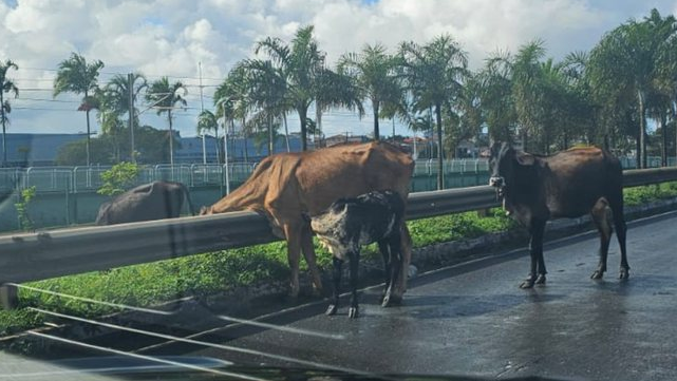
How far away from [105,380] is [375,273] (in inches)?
247

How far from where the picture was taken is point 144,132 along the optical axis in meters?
54.7

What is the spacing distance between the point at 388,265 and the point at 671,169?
15745mm

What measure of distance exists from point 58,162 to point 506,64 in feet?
115

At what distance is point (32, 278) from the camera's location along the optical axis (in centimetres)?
694

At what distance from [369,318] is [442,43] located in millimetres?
21691

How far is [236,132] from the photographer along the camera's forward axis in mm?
32027

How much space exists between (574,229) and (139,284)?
9.44 meters

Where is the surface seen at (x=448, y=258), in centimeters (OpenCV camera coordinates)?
(152, 94, 1223)

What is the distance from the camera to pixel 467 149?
171 feet

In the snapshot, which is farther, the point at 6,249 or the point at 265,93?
the point at 265,93

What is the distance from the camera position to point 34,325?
273 inches

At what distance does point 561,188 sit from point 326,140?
61.0 ft

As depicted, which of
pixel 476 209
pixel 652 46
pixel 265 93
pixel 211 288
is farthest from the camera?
pixel 652 46

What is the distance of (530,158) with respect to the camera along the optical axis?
10.1 m

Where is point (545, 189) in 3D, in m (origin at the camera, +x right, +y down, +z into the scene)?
(2.37, -0.01, 10.15)

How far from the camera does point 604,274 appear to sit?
10.5 meters

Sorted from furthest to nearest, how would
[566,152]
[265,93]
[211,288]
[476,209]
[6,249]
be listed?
[265,93] > [476,209] > [566,152] > [211,288] > [6,249]

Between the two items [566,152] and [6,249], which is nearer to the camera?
[6,249]

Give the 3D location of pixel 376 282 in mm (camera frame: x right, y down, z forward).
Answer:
(444, 1074, 10294)

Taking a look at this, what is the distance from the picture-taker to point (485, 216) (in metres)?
15.0

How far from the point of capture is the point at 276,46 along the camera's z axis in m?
26.3
